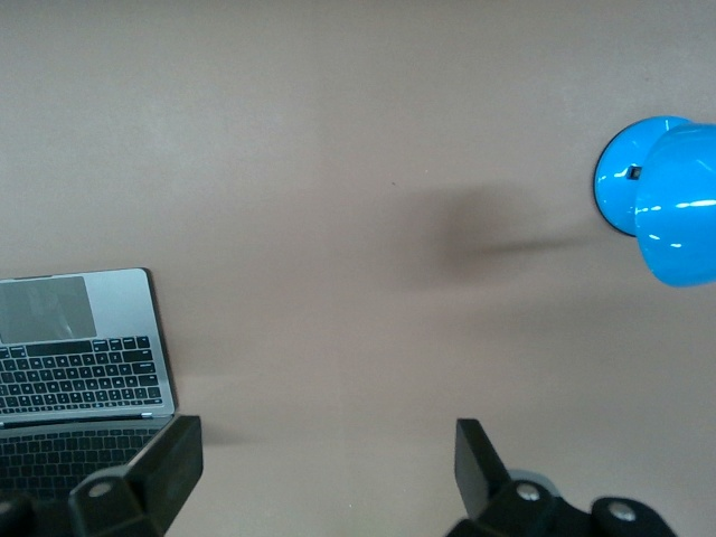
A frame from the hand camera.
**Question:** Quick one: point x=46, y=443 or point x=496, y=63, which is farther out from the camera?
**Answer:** point x=46, y=443

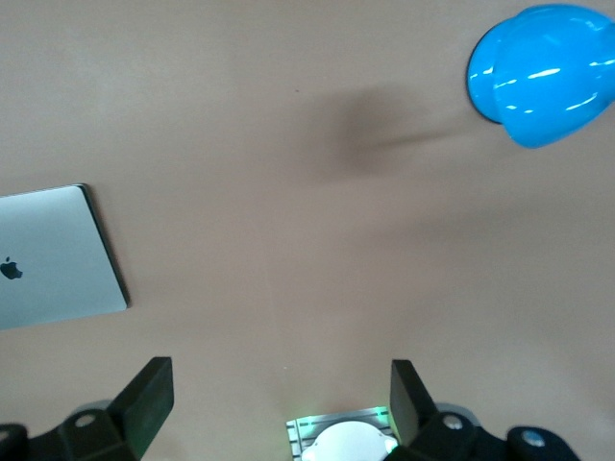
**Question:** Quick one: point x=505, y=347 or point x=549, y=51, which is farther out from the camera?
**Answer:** point x=505, y=347

